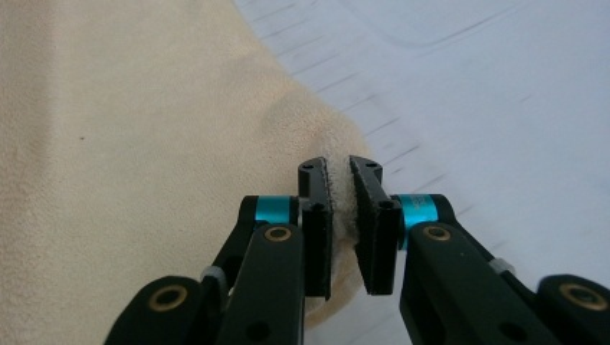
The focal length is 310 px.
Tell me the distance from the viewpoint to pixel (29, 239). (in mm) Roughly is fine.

149

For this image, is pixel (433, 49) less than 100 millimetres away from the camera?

no

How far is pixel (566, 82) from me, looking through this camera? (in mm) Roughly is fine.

178

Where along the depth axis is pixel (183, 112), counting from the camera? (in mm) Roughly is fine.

179

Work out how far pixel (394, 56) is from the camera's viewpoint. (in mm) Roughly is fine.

192

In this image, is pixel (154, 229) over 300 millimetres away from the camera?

no

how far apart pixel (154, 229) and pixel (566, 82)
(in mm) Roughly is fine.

236

